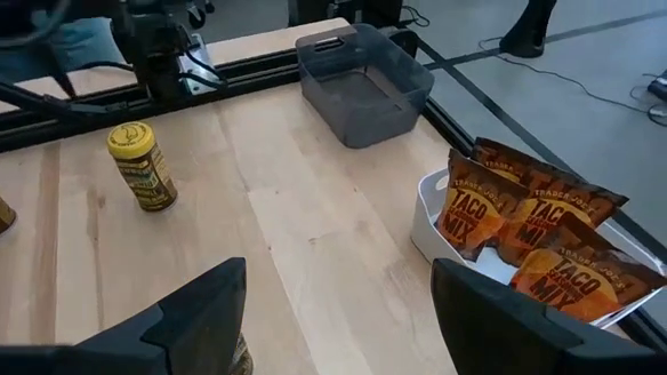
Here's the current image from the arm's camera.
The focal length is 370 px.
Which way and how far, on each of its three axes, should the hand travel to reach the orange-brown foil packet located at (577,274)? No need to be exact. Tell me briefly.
Shift 22 cm to the right, 11 cm down and 18 cm forward.
